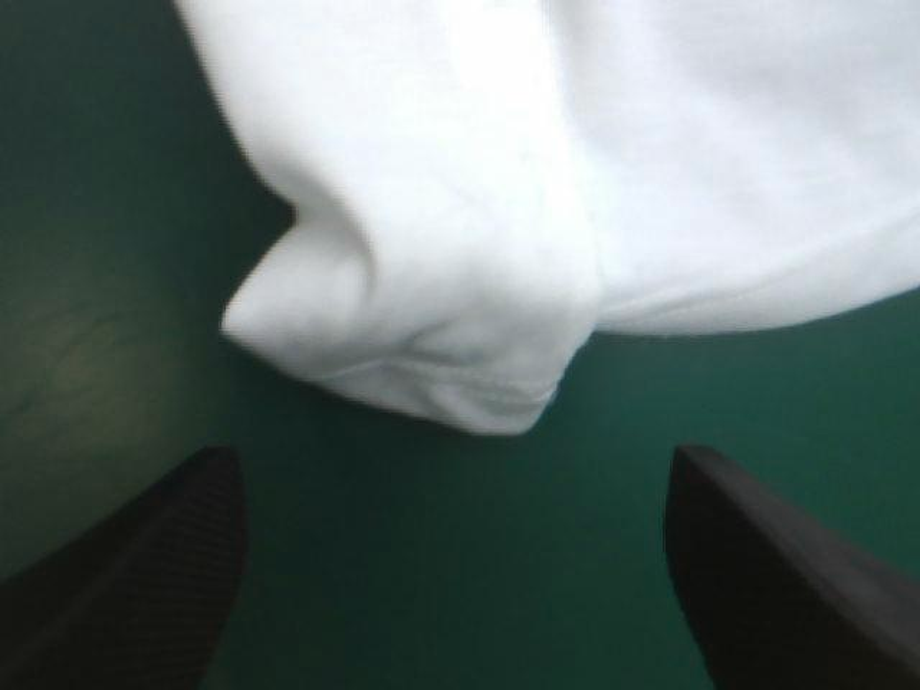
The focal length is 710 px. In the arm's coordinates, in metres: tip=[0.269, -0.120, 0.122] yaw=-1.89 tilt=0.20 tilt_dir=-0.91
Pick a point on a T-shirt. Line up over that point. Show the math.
T-shirt: at (739, 207)
Going straight down, the gripper lands at: (440, 414)
Gap right in the image: about 0.071 m
Gap up in the image: about 0.043 m
Image right, in the arm's axes = (cos(yaw), sin(yaw)) = (cos(-1.89), sin(-1.89)) = (-0.314, -0.949)
Image up, in the arm's axes = (-sin(yaw), cos(yaw)) = (0.949, -0.314)
Move = gap right * image right + gap up * image up = 0.071 * (-0.314, -0.949) + 0.043 * (0.949, -0.314) = (0.019, -0.081) m
New position = tip + move = (0.269, -0.120) + (0.019, -0.081) = (0.288, -0.201) m
Length of the move = sqrt(0.019^2 + (-0.081)^2) = 0.083 m
Lined up already (within 0.02 m)? 0.083 >= 0.02, so no
